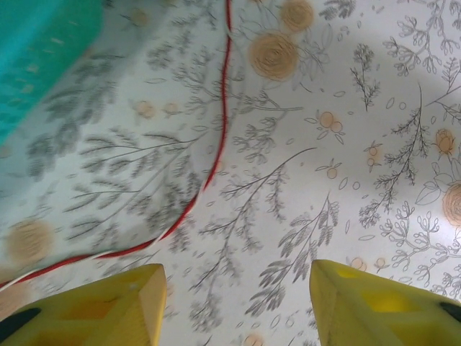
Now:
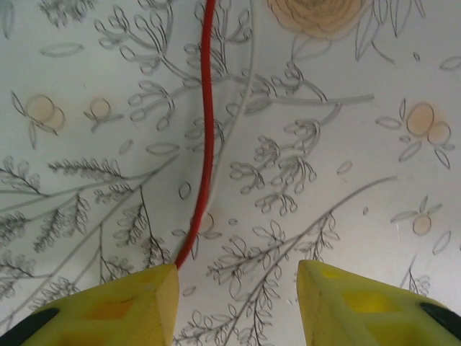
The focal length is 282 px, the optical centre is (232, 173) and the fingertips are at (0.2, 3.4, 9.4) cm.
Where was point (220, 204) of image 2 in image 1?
[227, 157]
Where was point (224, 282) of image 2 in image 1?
[228, 200]
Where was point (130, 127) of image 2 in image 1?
[184, 117]
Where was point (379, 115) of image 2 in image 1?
[306, 117]
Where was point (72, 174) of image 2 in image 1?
[155, 139]
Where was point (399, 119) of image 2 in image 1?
[316, 119]
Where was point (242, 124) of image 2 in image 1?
[239, 118]
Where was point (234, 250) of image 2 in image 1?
[234, 182]
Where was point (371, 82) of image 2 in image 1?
[301, 101]
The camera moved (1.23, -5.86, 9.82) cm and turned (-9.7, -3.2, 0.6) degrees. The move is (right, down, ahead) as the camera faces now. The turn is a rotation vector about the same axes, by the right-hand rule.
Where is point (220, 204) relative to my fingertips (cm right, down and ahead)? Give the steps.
Match in image 1: (227, 157)
Lens distortion: small
Without the rotation = (227, 157) rotated by (9.7, 3.2, -0.6) degrees = (242, 108)
Parallax in y = 108 - 204 = -96 px
Pixels from centre = 108 - 173 = -65 px
Depth = (focal length × move down - pixels from centre × move ahead) / parallax = (282 × (-5.86) - (-65) × 9.82) / (-96) = (-1652.52 - (-638.3)) / (-96) = -1014.22 / (-96) = 10.6 cm
Right of the camera = (x - centre x) × depth / focal length = (220 - 232) × 10.6 / 282 = -0.5 cm
Down from the camera = (y - centre y) × depth / focal length = (204 - 173) × 10.6 / 282 = 1.2 cm
From the fingertips = (right, down, depth) - fingertips = (-0.5, 1.2, 10.6) - (0.2, 3.4, 9.4) = (-0.7, -2.2, 1.2) cm
Between the fingers? no
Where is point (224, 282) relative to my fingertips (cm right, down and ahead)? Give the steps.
Match in image 1: (228, 200)
Lens distortion: small
Without the rotation = (228, 200) rotated by (9.7, 3.2, -0.6) degrees = (244, 152)
Parallax in y = 152 - 282 = -130 px
Pixels from centre = 152 - 173 = -21 px
Depth = (focal length × move down - pixels from centre × move ahead) / parallax = (282 × (-5.86) - (-21) × 9.82) / (-130) = (-1652.52 - (-206.22)) / (-130) = -1446.3 / (-130) = 11.1 cm
Right of the camera = (x - centre x) × depth / focal length = (224 - 232) × 11.1 / 282 = -0.3 cm
Down from the camera = (y - centre y) × depth / focal length = (282 - 173) × 11.1 / 282 = 4.3 cm
From the fingertips = (right, down, depth) - fingertips = (-0.3, 4.3, 11.1) - (0.2, 3.4, 9.4) = (-0.5, 0.9, 1.7) cm
Between the fingers? maybe
